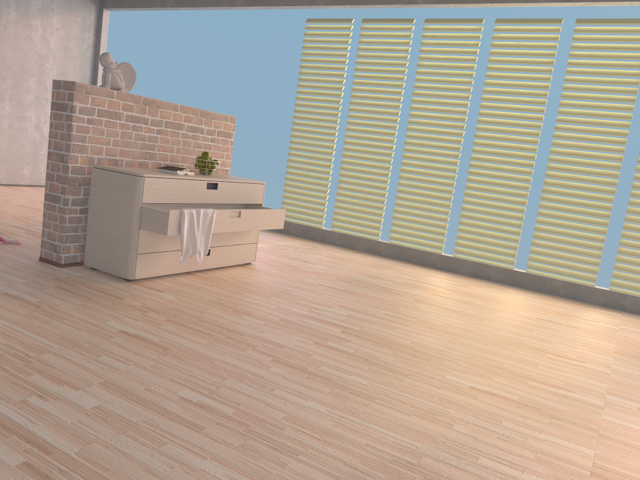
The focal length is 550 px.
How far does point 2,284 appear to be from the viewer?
8.94 ft

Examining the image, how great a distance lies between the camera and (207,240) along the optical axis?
10.6 feet

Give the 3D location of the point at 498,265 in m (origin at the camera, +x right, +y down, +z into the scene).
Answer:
(1.55, 0.23, 4.83)

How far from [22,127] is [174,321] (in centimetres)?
524

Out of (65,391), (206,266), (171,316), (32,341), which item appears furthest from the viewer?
(206,266)

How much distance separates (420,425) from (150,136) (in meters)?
2.60

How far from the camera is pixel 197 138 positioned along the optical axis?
396 cm

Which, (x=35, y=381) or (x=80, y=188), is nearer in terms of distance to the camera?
(x=35, y=381)

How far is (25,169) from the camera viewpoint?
6721 millimetres

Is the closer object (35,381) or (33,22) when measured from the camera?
(35,381)

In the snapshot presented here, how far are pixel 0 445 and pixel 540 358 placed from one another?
2370mm

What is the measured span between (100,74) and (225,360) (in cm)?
625

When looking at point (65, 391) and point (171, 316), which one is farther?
point (171, 316)

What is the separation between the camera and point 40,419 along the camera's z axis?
1.55 metres

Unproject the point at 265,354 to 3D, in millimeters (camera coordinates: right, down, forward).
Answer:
(-227, 474, 2302)

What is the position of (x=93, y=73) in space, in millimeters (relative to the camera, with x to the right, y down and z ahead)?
(-2965, -2180, 7253)

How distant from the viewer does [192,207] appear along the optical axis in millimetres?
3597

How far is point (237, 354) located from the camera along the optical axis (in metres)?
2.26

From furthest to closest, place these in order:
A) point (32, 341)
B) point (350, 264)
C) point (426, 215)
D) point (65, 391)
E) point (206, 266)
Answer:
1. point (426, 215)
2. point (350, 264)
3. point (206, 266)
4. point (32, 341)
5. point (65, 391)

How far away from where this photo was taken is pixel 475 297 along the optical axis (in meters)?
4.04

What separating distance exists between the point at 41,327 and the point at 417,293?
246 centimetres

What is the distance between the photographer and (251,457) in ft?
4.96

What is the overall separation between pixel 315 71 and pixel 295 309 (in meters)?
3.35
